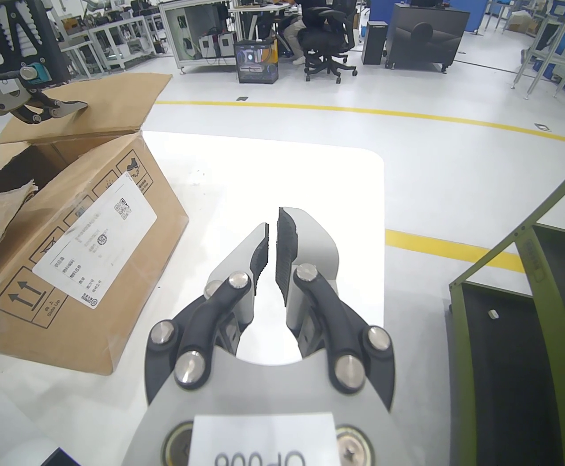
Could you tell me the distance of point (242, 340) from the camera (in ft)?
0.797

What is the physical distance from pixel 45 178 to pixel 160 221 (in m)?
0.228

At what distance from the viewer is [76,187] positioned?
0.191 m

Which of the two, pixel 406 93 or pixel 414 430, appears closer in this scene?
pixel 414 430

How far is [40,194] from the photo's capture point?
196 mm

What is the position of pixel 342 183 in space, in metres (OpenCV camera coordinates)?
(0.125, -0.075, 0.393)

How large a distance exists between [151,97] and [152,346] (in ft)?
1.001

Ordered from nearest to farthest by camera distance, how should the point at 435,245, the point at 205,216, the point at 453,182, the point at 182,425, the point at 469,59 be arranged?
the point at 182,425
the point at 205,216
the point at 435,245
the point at 453,182
the point at 469,59

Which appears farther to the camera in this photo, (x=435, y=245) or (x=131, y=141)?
(x=435, y=245)

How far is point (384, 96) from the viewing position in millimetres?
2101

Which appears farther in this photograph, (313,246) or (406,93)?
(406,93)

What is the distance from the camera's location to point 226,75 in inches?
113.46

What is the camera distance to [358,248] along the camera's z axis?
0.991ft

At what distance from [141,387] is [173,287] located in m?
0.117

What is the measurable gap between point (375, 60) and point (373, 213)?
352.5 centimetres

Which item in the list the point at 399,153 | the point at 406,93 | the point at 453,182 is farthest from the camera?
the point at 406,93

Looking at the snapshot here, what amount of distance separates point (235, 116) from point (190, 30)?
6.282ft

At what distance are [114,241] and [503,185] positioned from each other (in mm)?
1867

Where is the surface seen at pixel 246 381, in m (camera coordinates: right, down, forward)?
(-0.008, 0.043, 0.057)

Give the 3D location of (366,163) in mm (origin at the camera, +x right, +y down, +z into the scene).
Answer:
(185, -125, 426)

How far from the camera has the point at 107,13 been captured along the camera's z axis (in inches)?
133.19

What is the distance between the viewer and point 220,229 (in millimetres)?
353

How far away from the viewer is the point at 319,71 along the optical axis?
250.5 centimetres
